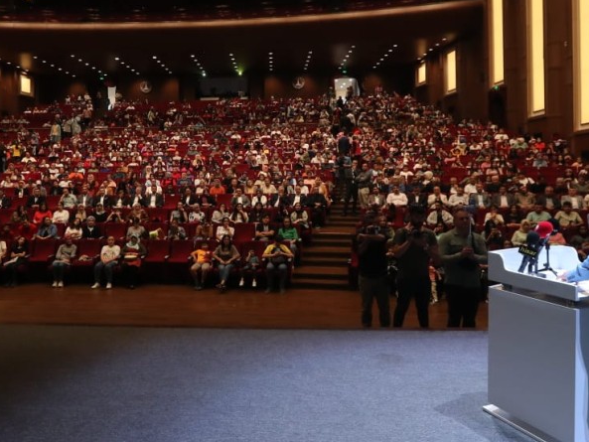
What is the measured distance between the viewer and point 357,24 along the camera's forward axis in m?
22.1

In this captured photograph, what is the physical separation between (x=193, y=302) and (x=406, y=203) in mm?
4596

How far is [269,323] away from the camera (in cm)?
635

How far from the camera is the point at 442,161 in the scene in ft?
47.9

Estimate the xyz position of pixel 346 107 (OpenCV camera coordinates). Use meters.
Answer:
(1.83, -4.12, 21.78)

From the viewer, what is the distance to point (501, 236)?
26.5 feet

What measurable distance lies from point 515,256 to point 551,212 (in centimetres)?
738

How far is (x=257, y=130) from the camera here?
20.2 metres

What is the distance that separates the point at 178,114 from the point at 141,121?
1463 millimetres

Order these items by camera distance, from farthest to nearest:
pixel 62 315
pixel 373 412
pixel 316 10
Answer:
pixel 316 10 → pixel 62 315 → pixel 373 412

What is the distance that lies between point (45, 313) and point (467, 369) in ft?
14.9

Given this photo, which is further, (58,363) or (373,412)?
(58,363)

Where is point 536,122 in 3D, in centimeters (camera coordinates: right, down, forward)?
(637, -265, 1652)

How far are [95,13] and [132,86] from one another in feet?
28.6

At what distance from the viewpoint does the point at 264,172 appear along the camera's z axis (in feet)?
44.3

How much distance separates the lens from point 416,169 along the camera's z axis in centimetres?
1351

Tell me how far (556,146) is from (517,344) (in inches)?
502

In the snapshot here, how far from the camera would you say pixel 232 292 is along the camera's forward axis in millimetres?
8838

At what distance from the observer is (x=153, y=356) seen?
4459 millimetres

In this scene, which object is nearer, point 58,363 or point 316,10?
point 58,363

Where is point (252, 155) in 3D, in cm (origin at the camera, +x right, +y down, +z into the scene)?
(-113, -175, 1584)

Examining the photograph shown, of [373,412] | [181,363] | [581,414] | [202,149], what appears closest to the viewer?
[581,414]

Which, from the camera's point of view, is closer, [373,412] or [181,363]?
[373,412]
